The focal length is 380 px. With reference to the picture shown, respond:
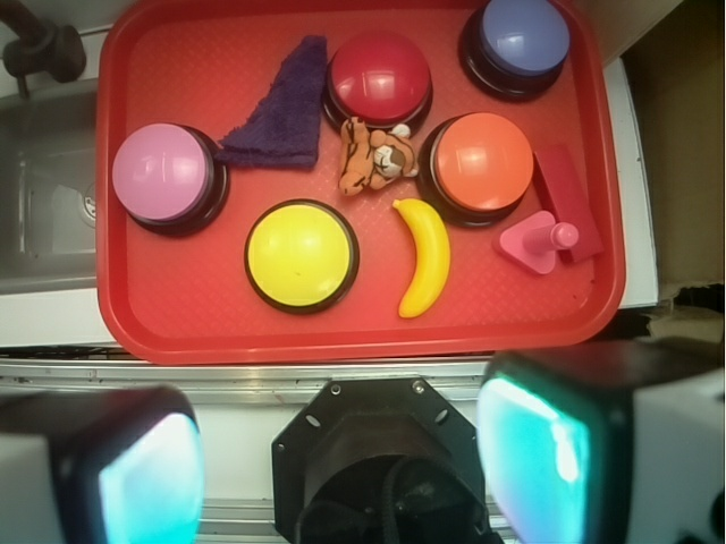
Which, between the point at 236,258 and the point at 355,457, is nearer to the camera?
the point at 355,457

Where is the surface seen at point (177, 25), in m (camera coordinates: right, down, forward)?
(-0.140, -0.211, 0.297)

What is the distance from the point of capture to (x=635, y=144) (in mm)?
317

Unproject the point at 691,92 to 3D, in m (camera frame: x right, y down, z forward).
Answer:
(0.283, -0.151, 0.268)

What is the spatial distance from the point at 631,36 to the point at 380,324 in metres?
0.314

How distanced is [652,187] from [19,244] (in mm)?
554

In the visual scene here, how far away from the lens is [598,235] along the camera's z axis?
0.935 feet

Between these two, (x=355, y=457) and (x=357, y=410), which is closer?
(x=355, y=457)

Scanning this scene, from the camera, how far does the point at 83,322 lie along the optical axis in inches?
11.24

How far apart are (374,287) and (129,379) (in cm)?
20.1

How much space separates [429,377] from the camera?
0.277 meters

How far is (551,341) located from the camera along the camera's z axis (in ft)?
0.910

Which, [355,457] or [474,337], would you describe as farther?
[474,337]

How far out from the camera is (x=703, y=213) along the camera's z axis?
0.271m

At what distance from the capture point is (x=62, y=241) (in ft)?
0.962

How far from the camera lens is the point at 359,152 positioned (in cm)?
26.5

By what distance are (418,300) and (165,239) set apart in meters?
0.199

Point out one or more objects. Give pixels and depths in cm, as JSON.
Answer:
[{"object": "orange button", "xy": [484, 162], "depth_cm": 25.9}, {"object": "toy", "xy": [372, 158], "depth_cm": 26.6}]
